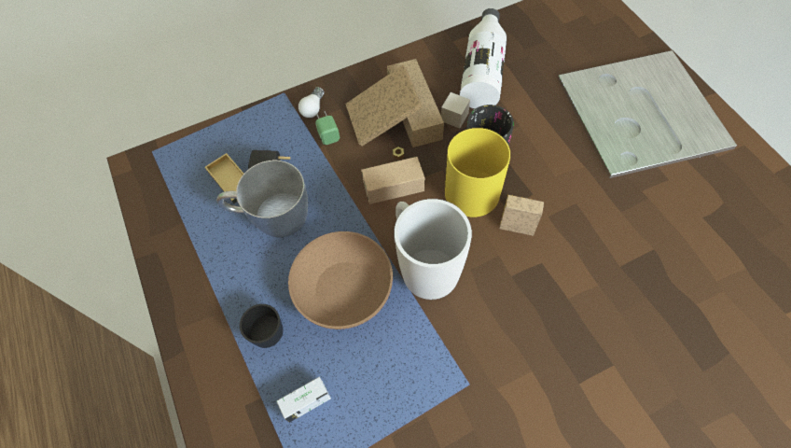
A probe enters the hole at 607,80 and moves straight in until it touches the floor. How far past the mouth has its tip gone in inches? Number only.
0.2
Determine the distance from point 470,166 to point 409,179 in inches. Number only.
3.9
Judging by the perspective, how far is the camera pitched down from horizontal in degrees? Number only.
61
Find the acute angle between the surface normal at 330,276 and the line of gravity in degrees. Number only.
0
